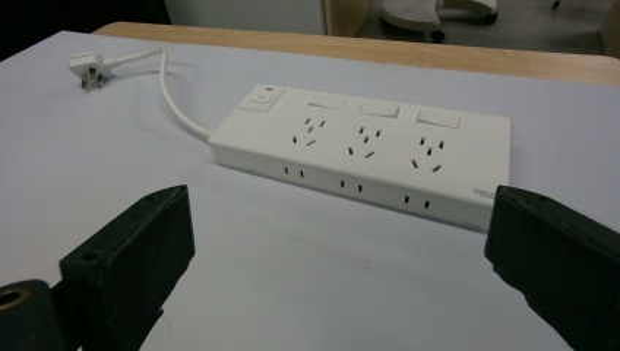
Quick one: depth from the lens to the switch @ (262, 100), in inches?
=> About 10.9 in
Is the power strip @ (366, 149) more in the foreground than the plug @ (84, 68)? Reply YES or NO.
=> YES
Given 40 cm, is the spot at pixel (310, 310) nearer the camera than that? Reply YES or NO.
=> YES
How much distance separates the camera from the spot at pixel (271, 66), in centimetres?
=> About 37.2 cm
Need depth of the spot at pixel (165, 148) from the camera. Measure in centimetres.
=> About 29.1 cm
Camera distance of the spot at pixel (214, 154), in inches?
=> About 10.3 in
